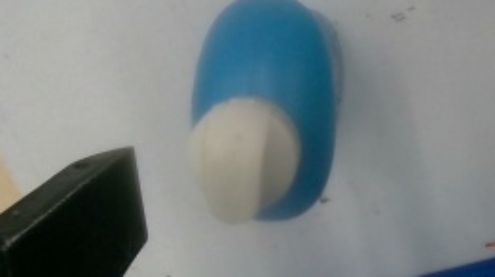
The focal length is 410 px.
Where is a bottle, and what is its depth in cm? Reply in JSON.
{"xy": [266, 143], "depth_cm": 11.4}
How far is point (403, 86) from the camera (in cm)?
29.3
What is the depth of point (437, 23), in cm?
28.0
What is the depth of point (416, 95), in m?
0.293
